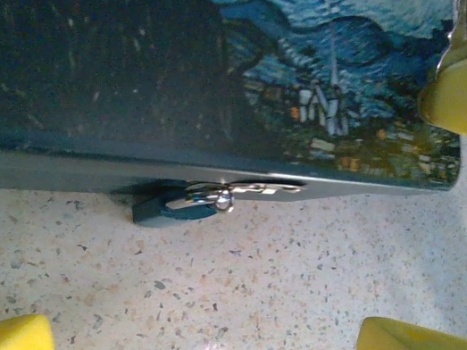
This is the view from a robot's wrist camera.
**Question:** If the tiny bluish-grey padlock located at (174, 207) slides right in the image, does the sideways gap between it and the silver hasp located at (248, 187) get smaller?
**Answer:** yes

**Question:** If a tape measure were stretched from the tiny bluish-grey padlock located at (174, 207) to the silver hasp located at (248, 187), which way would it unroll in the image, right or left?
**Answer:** right

